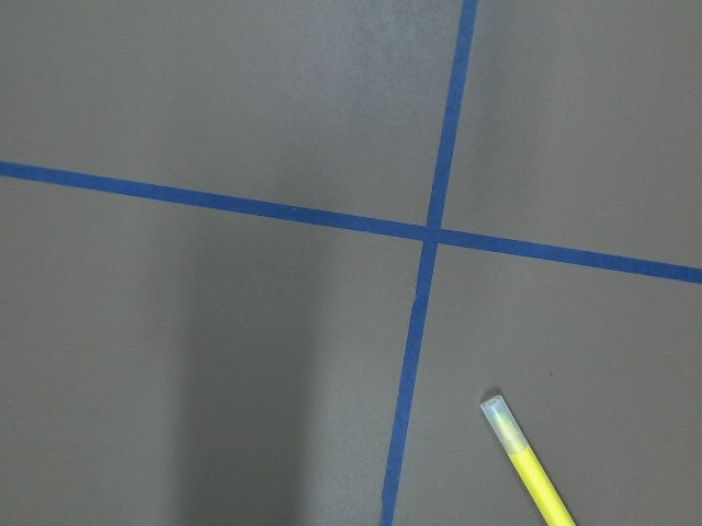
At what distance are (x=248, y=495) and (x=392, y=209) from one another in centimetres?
22.0

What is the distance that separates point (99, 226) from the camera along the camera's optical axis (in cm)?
34.9

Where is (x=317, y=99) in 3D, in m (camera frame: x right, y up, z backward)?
(-0.023, 0.111, -0.347)

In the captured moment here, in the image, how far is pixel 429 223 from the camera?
0.346m

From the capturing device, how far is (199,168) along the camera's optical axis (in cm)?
34.8

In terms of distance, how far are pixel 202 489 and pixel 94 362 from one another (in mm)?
115

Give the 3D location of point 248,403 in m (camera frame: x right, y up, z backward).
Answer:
(-0.070, -0.098, -0.347)

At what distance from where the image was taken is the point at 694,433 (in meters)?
0.342

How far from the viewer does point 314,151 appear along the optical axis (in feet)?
1.138

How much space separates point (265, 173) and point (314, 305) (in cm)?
9.6

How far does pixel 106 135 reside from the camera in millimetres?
349

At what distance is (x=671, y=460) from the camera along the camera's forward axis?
0.342 meters

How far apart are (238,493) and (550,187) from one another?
29.9cm

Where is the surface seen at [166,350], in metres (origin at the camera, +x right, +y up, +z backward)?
(-0.127, -0.061, -0.348)

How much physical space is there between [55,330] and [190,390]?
0.102 meters

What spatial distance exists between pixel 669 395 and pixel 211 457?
1.035ft

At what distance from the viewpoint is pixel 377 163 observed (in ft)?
1.136

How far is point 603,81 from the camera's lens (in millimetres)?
344
